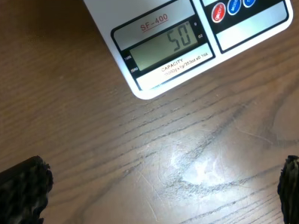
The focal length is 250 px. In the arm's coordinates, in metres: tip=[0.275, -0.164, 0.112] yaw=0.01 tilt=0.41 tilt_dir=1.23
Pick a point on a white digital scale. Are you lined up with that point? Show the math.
White digital scale: pixel (242, 5)
Where the gripper would land: (147, 117)
Gap right in the image ≈ 0.074 m
Gap up in the image ≈ 0.093 m
Image right, in the arm's axes = (cos(yaw), sin(yaw)) = (cos(0.01), sin(0.01)) = (1.000, 0.010)
Image up, in the arm's axes = (-sin(yaw), cos(yaw)) = (-0.010, 1.000)
Move = gap right × image right + gap up × image up = 0.074 × (1.000, 0.010) + 0.093 × (-0.010, 1.000) = (0.073, 0.094) m
Goal = tip + move = (0.275, -0.164) + (0.073, 0.094) = (0.348, -0.070) m
Length of the move = √(0.073² + 0.094²) = 0.119 m
Lined up (within 0.02 m)? 0.119 ≥ 0.02, so no
